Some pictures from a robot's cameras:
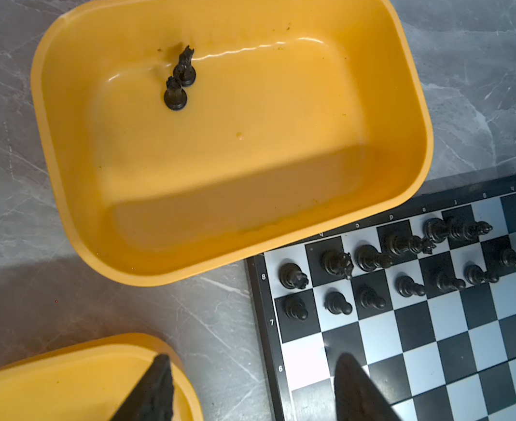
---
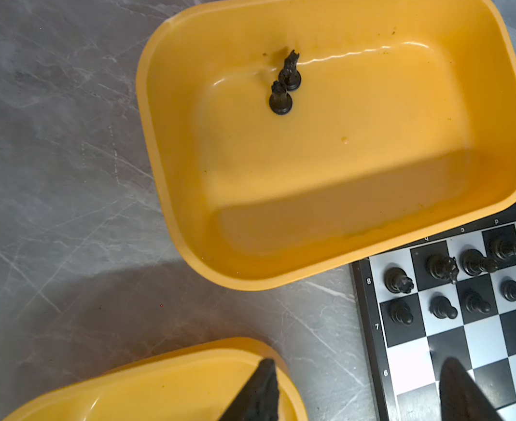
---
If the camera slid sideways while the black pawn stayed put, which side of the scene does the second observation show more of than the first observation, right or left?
left

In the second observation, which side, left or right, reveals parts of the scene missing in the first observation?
left

